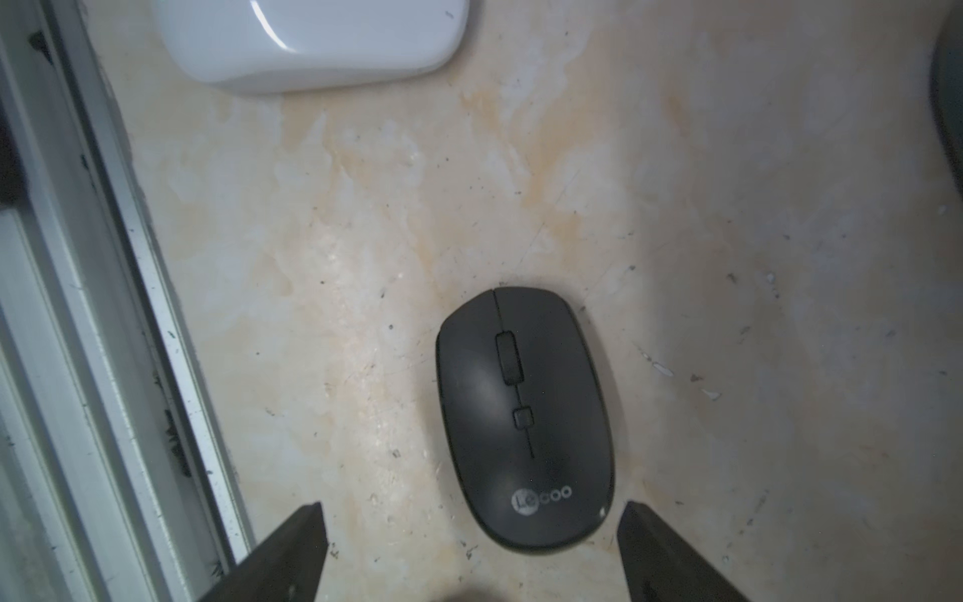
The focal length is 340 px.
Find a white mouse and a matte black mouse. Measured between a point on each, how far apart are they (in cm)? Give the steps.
White mouse: pixel (252, 46), depth ≈ 10.5 cm
Matte black mouse: pixel (523, 408), depth ≈ 11.4 cm
Difference across the image ≈ 13.7 cm
Depth difference = 11.4 − 10.5 = 0.9 cm
Distance = √(difference across the image² + depth difference²) = √(13.7² + 0.9²) = 13.7 cm
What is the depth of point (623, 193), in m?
0.126
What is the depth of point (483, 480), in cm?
11.4
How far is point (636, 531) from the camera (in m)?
0.084
